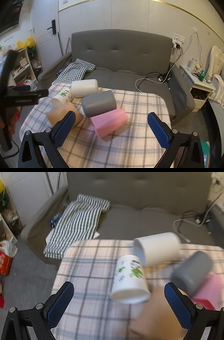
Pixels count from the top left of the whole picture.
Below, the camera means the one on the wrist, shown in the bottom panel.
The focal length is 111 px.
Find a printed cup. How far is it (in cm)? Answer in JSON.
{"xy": [131, 279], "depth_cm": 17.8}
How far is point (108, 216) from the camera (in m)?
0.74
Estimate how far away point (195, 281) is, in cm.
17.4
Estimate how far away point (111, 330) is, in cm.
17.8
